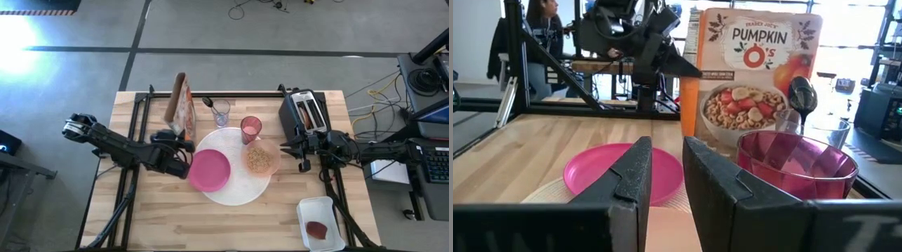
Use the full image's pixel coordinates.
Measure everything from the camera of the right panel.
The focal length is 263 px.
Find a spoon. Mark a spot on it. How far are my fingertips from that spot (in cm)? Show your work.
Where the fingertips would meet: pixel (671, 152), depth ≈ 10.9 cm
Spoon: pixel (802, 95), depth ≈ 38.5 cm
Forward = object depth - fingertip depth = 38.5 - 10.9 = 27.6 cm
Right of the fingertips ≈ 22.1 cm
Down from the fingertips ≈ -3.6 cm
Total distance = √(forward² + right² + down²) = √(27.6² + 22.1² + (-3.6)²) = 35.5 cm
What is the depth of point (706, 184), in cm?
7.8
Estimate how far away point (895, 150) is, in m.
2.71
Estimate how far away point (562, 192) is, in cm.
40.4
